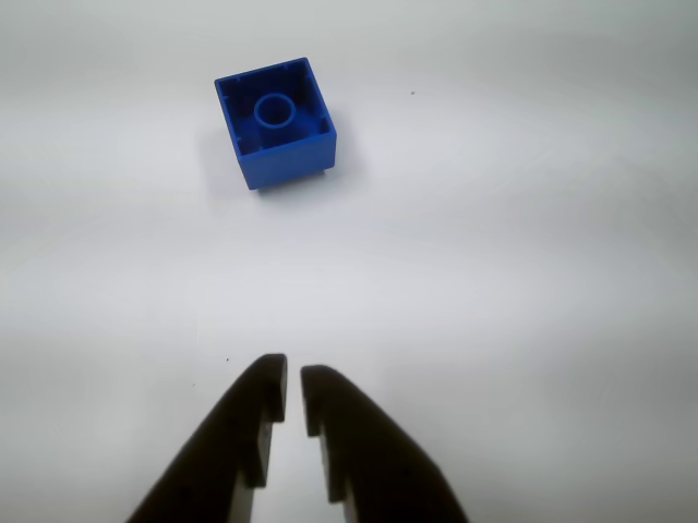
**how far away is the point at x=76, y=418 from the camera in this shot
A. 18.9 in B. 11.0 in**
B.

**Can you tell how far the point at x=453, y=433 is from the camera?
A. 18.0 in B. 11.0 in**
B.

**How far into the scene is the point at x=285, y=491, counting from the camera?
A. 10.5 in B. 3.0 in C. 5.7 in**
A.

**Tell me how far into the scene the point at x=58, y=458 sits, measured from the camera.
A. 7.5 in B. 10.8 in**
B.

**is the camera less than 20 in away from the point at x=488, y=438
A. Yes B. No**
A.

